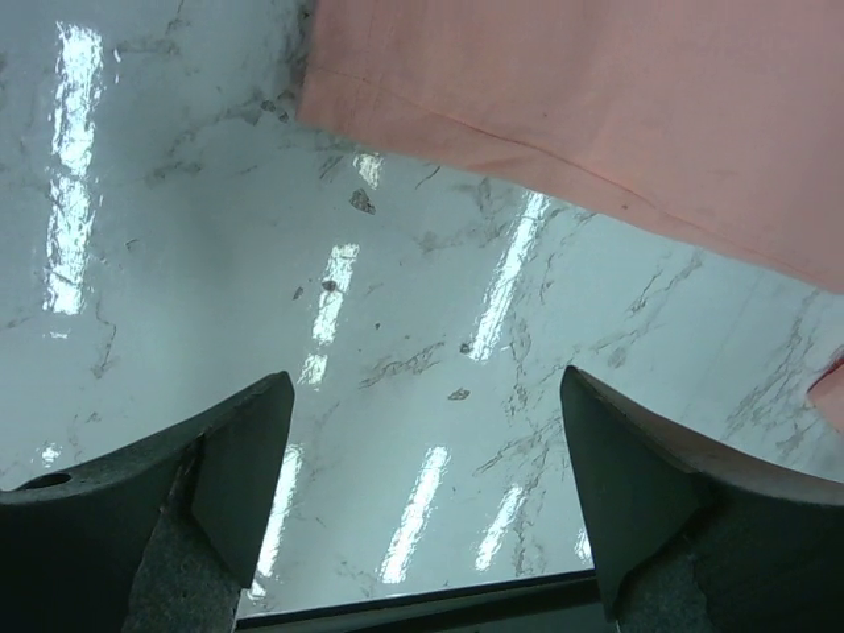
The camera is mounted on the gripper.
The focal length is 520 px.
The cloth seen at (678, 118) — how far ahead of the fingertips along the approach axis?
about 4.9 in
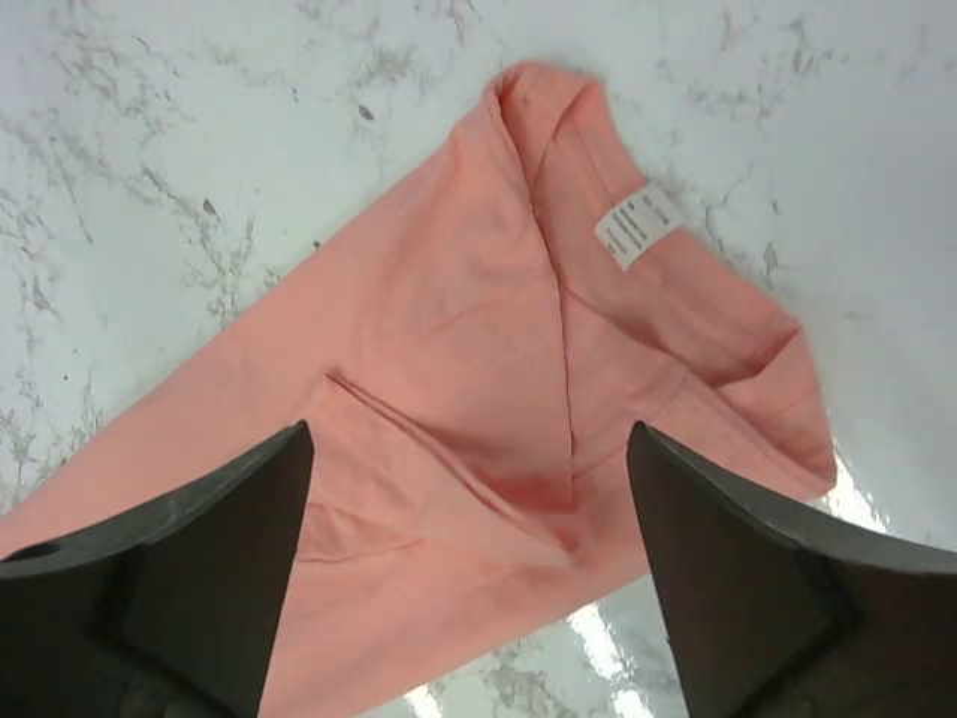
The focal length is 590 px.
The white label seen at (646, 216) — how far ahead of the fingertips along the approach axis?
about 5.5 in
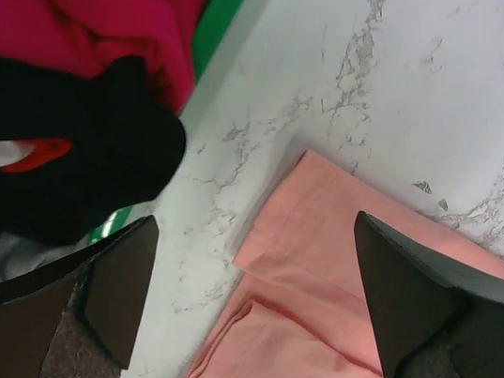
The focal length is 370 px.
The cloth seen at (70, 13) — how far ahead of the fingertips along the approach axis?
about 1.8 in
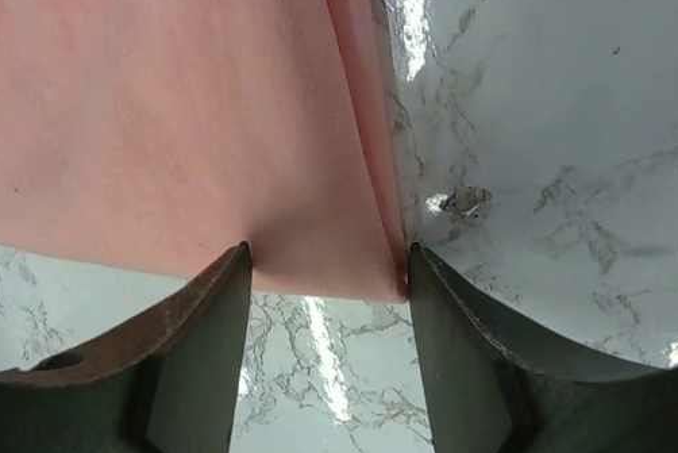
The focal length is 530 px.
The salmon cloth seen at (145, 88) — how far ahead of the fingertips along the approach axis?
about 1.5 in
